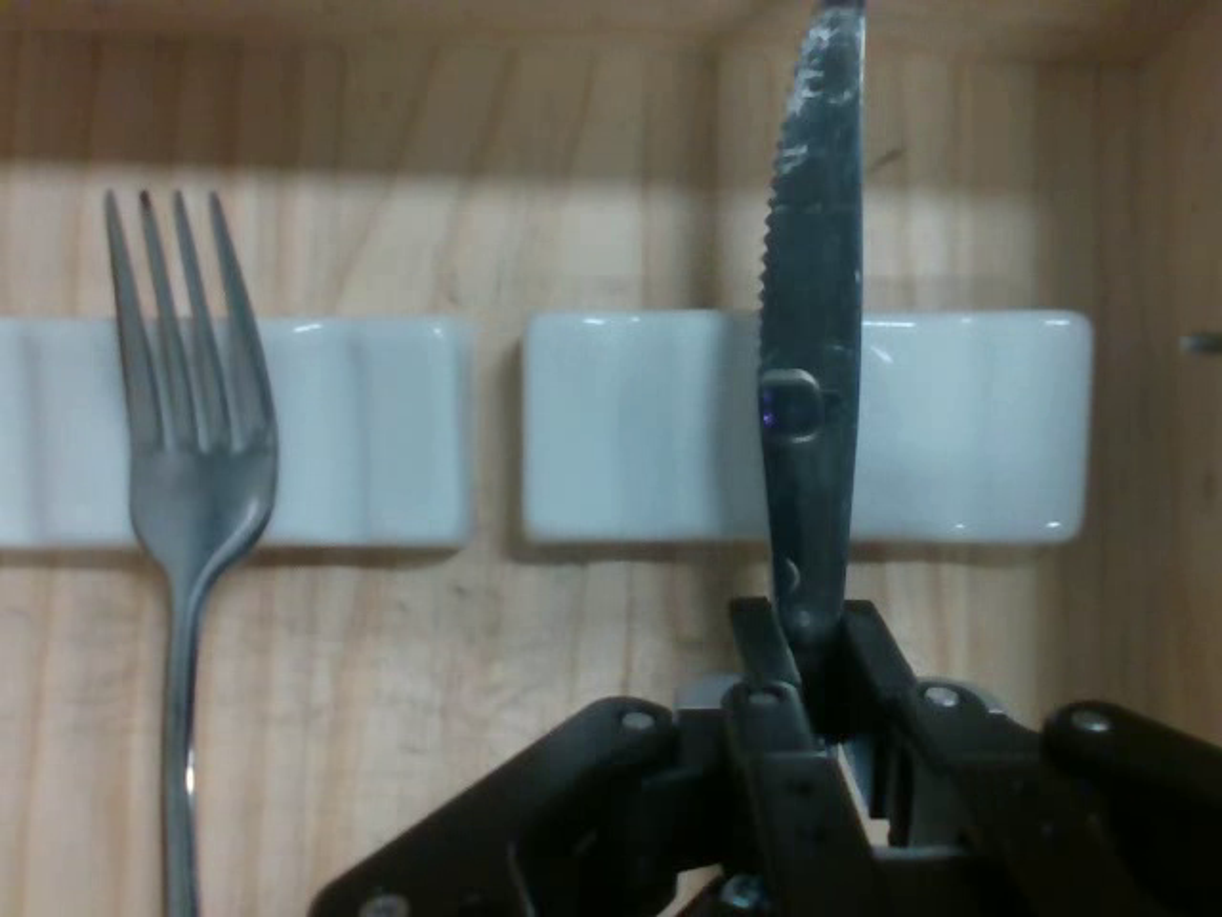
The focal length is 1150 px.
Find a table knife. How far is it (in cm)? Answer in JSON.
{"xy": [812, 365], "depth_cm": 17.8}
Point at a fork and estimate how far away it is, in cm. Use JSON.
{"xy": [188, 461], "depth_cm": 21.4}
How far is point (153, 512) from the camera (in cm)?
21.4
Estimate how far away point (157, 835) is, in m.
0.224
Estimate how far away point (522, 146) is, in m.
0.231
